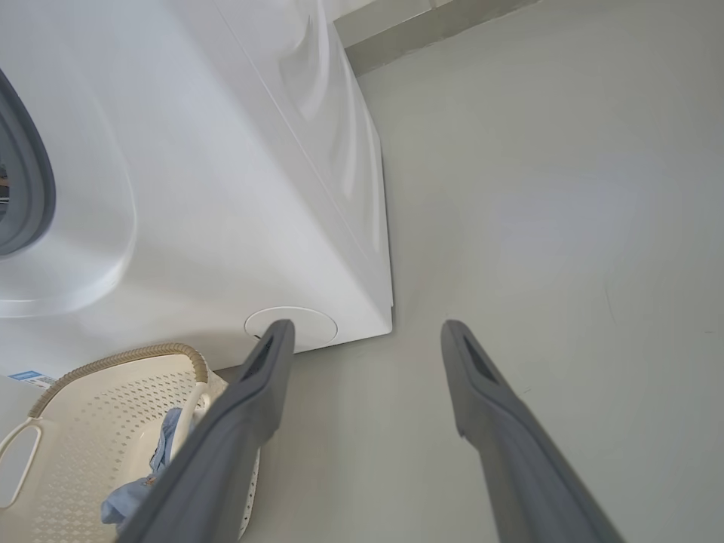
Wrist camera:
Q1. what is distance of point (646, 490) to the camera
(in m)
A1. About 0.30 m.

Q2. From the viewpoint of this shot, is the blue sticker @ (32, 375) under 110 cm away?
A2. yes

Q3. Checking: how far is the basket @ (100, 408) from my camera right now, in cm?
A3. Estimated at 49 cm.

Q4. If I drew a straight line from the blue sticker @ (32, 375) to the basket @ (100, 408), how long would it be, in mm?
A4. It comes to 126 mm.

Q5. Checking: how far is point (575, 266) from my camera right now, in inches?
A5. Roughly 17 in from the viewpoint.

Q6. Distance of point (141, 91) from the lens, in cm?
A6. About 21 cm from the camera.

